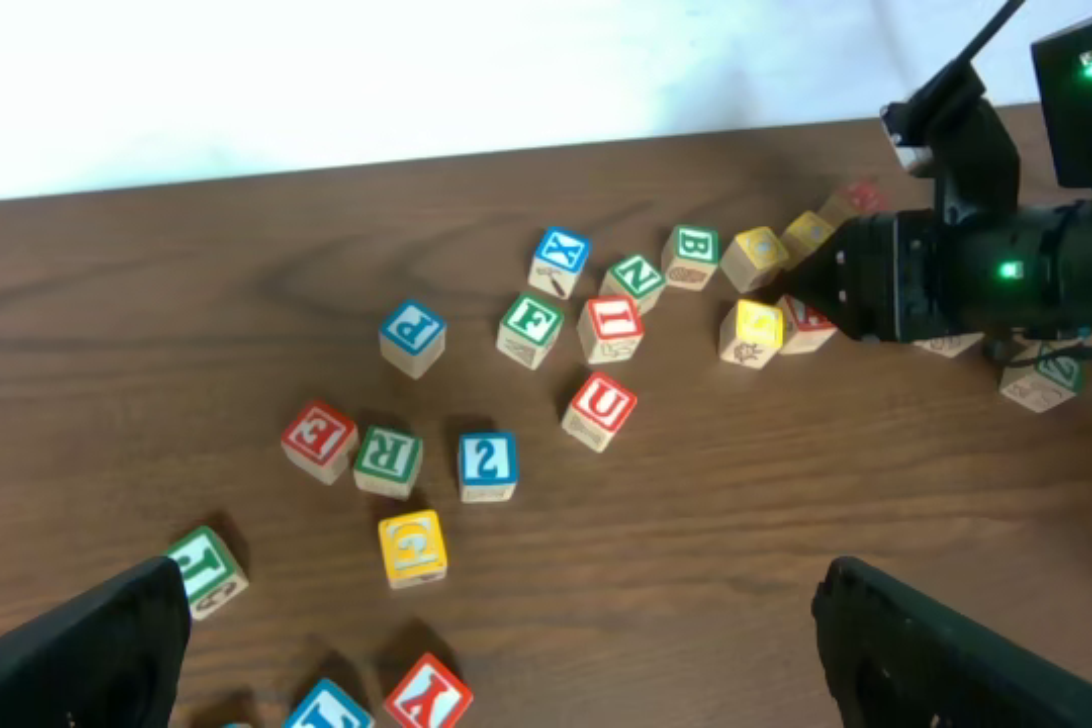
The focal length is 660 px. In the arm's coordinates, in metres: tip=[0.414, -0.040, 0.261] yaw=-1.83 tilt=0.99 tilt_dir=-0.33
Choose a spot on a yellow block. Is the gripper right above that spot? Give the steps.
Yellow block: at (413, 544)
Where the gripper would land: (434, 698)
Offset right in the picture ≈ -0.014 m
Offset up in the picture ≈ 0.069 m
Picture right, in the arm's axes = (cos(yaw), sin(yaw)) = (cos(-1.83), sin(-1.83)) = (-0.256, -0.967)
Picture up, in the arm's axes = (-sin(yaw), cos(yaw)) = (0.967, -0.256)
Move = offset right × picture right + offset up × picture up = -0.014 × (-0.256, -0.967) + 0.069 × (0.967, -0.256) = (0.070, -0.004) m
Target = tip + move = (0.414, -0.040) + (0.070, -0.004) = (0.484, -0.044) m
Distance to move = √(0.070² + (-0.004)²) = 0.070 m
Lined up (within 0.02 m)? 0.070 ≥ 0.02, so no
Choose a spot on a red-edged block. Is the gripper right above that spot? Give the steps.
Red-edged block: at (318, 441)
Where the gripper would land: (434, 698)
Offset right in the picture ≈ -0.068 m
Offset up in the picture ≈ 0.122 m
Picture right, in the arm's axes = (cos(yaw), sin(yaw)) = (cos(-1.83), sin(-1.83)) = (-0.256, -0.967)
Picture up, in the arm's axes = (-sin(yaw), cos(yaw)) = (0.967, -0.256)
Move = offset right × picture right + offset up × picture up = -0.068 × (-0.256, -0.967) + 0.122 × (0.967, -0.256) = (0.135, 0.035) m
Target = tip + move = (0.414, -0.040) + (0.135, 0.035) = (0.549, -0.005) m
Distance to move = √(0.135² + 0.035²) = 0.139 m
Lined up (within 0.02 m)? 0.139 ≥ 0.02, so no
